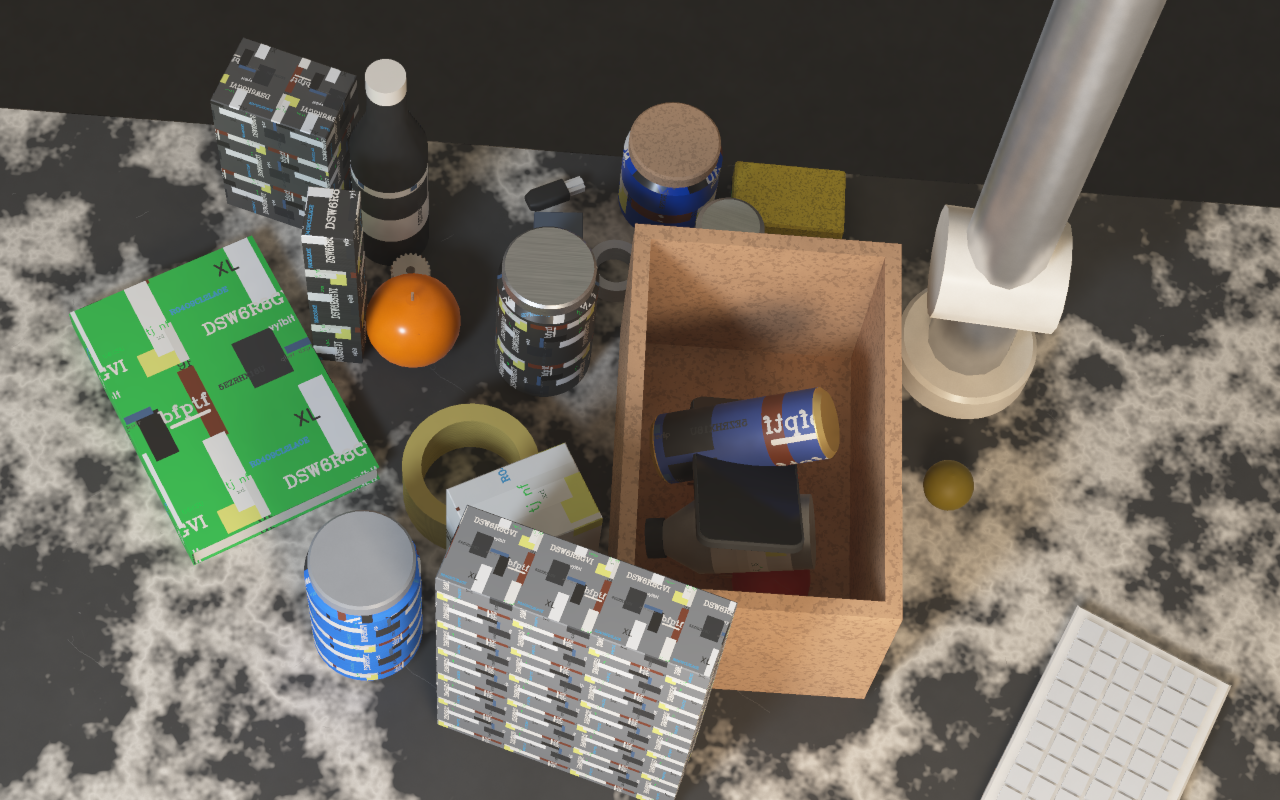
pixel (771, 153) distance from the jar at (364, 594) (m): 1.33
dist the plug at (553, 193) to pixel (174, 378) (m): 0.35
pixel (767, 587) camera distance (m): 1.75
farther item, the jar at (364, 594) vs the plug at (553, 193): plug
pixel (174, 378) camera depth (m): 1.83
